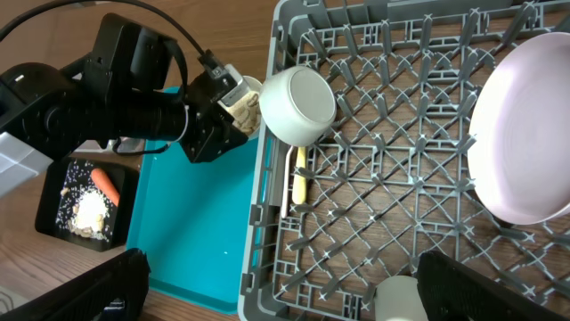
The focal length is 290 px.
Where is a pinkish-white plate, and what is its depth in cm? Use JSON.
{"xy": [519, 128], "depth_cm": 30.6}
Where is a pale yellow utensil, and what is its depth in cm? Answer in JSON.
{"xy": [299, 181], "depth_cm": 45.0}
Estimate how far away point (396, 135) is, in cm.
43.1
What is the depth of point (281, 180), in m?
0.458
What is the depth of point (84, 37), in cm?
81.1
